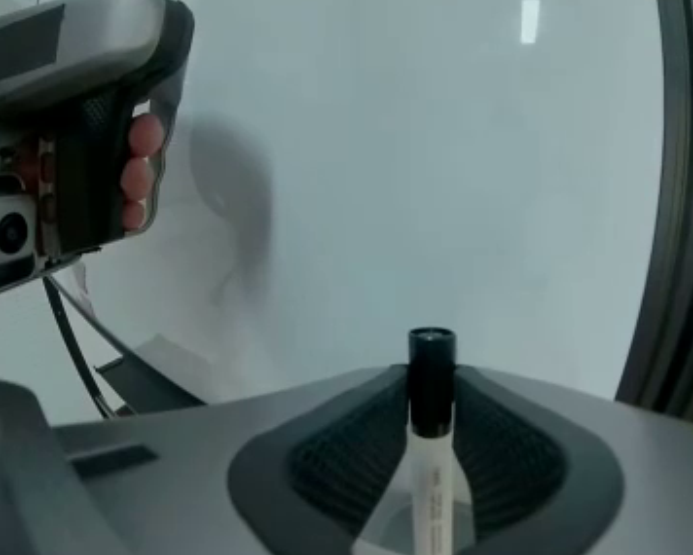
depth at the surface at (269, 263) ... 8.6 in
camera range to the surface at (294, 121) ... 6.8 in
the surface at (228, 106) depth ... 7.4 in
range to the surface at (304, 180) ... 7.2 in
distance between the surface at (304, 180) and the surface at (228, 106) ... 3.2 in
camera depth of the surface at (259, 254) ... 8.6 in
